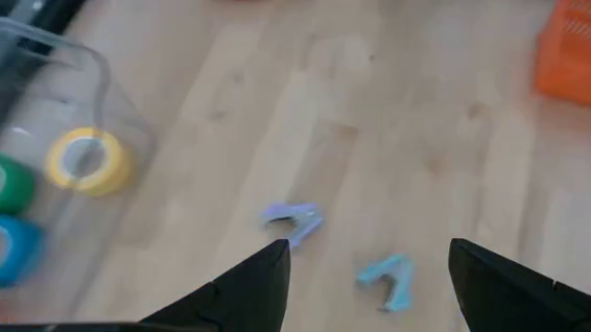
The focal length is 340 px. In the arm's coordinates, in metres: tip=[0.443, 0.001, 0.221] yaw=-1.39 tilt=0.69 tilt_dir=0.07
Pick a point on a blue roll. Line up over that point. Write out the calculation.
Blue roll: at (16, 251)
Where the gripper would land: (328, 289)
Error right in the picture ≈ -0.265 m
Error up in the picture ≈ 0.027 m
Picture right, in the arm's axes = (cos(yaw), sin(yaw)) = (cos(-1.39), sin(-1.39)) = (0.180, -0.984)
Picture up, in the arm's axes = (-sin(yaw), cos(yaw)) = (0.984, 0.180)
Move = error right · picture right + error up · picture up = -0.265 · (0.180, -0.984) + 0.027 · (0.984, 0.180) = (-0.021, 0.266) m
New position = tip + move = (0.443, 0.001) + (-0.021, 0.266) = (0.422, 0.267) m
Distance to move = √((-0.021)² + 0.266²) = 0.267 m
Lined up before the move (within 0.02 m)? 0.267 ≥ 0.02, so no
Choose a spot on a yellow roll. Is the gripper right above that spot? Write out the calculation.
Yellow roll: at (90, 161)
Where the gripper would land: (328, 289)
Error right in the picture ≈ -0.221 m
Error up in the picture ≈ 0.109 m
Picture right, in the arm's axes = (cos(yaw), sin(yaw)) = (cos(-1.39), sin(-1.39)) = (0.180, -0.984)
Picture up, in the arm's axes = (-sin(yaw), cos(yaw)) = (0.984, 0.180)
Move = error right · picture right + error up · picture up = -0.221 · (0.180, -0.984) + 0.109 · (0.984, 0.180) = (0.067, 0.237) m
New position = tip + move = (0.443, 0.001) + (0.067, 0.237) = (0.510, 0.238) m
Distance to move = √(0.067² + 0.237²) = 0.246 m
Lined up (within 0.02 m)? 0.246 ≥ 0.02, so no
